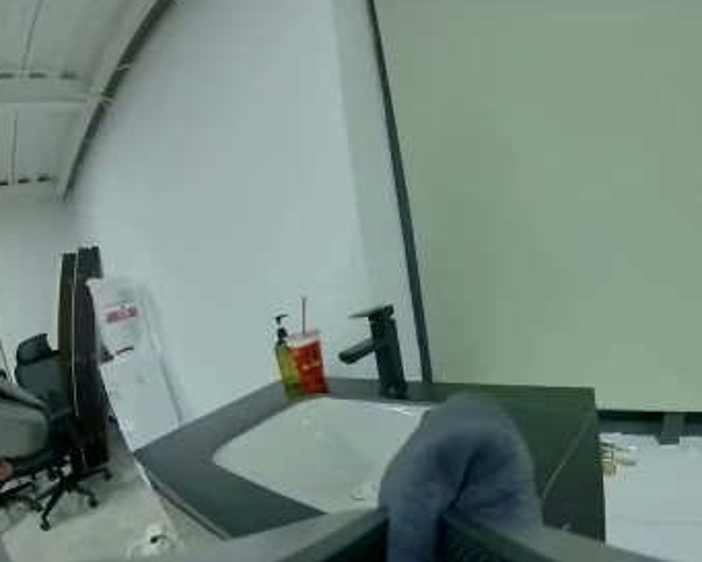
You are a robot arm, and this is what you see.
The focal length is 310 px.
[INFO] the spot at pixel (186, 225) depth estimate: 132.4 centimetres.
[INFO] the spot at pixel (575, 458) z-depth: 25.4 centimetres.
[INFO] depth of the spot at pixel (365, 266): 78.7 centimetres.
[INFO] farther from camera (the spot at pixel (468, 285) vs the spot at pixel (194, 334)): The spot at pixel (194, 334).
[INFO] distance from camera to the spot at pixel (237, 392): 125.3 centimetres.
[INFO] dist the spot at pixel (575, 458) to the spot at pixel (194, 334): 152.3 centimetres.
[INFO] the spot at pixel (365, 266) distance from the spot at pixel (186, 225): 94.0 centimetres.
